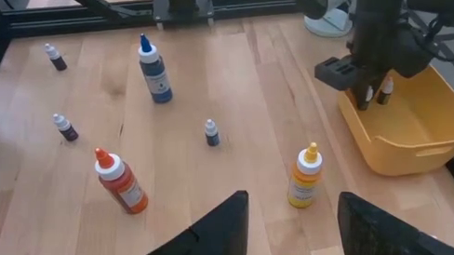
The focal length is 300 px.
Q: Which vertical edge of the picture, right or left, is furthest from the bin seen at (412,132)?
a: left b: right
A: a
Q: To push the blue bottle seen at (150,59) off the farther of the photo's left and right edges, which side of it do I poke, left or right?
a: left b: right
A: a
